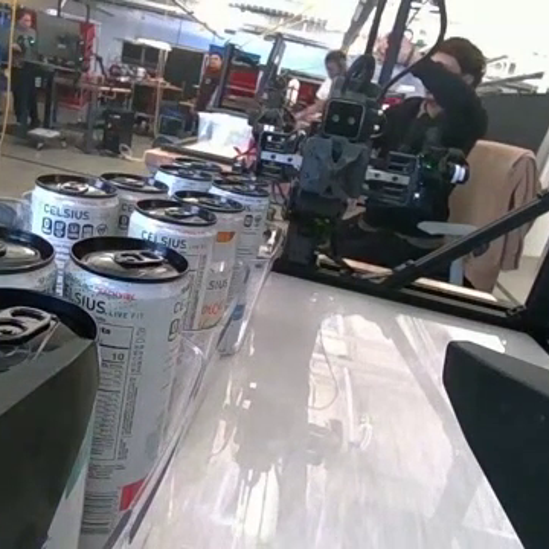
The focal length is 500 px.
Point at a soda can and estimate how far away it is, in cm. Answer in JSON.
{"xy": [127, 282], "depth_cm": 20.7}
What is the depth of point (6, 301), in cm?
17.3
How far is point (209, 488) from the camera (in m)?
0.323
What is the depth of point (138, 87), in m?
4.704
